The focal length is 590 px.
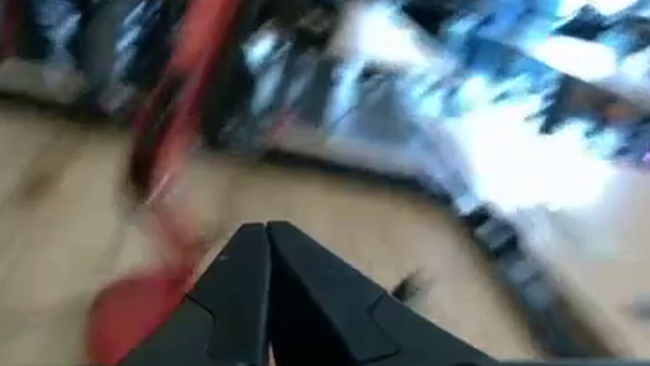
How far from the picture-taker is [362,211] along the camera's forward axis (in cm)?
78.5

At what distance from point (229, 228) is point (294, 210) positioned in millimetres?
110

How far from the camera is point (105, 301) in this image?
43.5 centimetres

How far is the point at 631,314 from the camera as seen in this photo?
743 mm

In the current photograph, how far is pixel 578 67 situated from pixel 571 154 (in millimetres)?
1749

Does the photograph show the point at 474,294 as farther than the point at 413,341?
Yes

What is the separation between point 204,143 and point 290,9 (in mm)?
335

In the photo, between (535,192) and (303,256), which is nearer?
(303,256)

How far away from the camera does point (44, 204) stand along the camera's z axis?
0.568m

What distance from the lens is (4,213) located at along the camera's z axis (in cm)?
53.1

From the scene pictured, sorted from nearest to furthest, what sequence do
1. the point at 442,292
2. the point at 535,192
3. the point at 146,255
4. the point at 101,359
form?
the point at 101,359 < the point at 146,255 < the point at 442,292 < the point at 535,192

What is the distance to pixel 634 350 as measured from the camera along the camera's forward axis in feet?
2.211

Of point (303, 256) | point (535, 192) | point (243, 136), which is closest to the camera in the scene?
point (303, 256)

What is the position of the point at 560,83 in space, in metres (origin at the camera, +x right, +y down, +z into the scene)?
(1.190, -0.514, 3.200)

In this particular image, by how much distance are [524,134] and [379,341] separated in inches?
55.94

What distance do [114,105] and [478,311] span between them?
0.539 m

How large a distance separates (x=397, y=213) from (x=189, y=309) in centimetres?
74.9

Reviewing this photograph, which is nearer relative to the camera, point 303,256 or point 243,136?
point 303,256

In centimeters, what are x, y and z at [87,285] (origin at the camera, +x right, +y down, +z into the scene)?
(-20.4, 8.9, 48.2)

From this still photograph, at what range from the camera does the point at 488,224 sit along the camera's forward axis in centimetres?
86.2

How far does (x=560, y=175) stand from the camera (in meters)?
1.190

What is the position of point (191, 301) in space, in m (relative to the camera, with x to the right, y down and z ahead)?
(-0.017, 0.015, 0.073)

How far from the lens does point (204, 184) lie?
0.717 m
